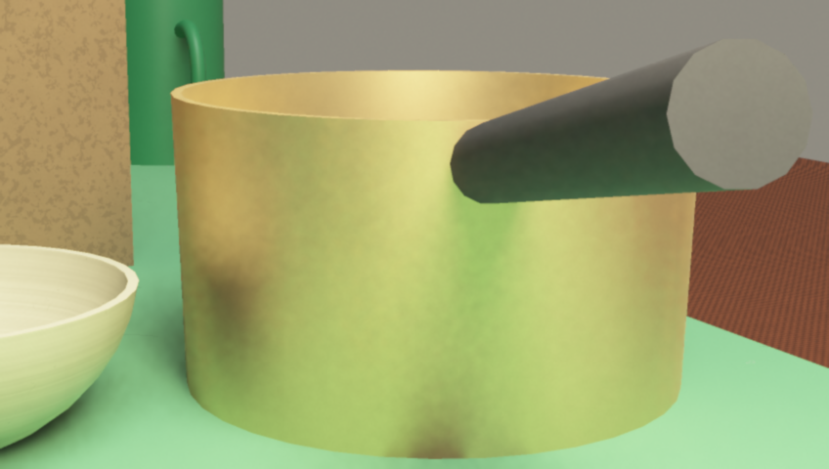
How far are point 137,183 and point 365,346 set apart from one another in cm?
49.8

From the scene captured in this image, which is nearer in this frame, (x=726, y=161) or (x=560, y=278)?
(x=726, y=161)

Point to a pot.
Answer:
(443,282)

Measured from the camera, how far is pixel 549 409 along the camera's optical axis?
14.98 inches

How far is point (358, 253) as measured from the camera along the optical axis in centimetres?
36.7

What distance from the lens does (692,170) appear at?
0.630ft

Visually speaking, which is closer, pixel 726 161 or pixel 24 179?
pixel 726 161

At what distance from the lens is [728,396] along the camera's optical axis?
17.08 inches

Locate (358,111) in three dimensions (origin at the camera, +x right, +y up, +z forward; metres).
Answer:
(-0.022, 0.047, 0.517)

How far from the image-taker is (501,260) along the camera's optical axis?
36.6 cm

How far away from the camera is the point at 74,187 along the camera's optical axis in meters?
0.591

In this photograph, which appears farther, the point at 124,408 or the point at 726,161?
the point at 124,408

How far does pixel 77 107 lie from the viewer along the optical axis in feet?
1.922

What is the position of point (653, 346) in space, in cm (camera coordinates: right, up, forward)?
(7.1, -3.3, 40.2)

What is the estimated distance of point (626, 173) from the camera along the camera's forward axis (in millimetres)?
220

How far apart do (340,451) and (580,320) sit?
0.077 meters

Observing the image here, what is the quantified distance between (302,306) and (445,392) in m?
0.046

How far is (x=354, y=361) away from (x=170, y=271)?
247 millimetres
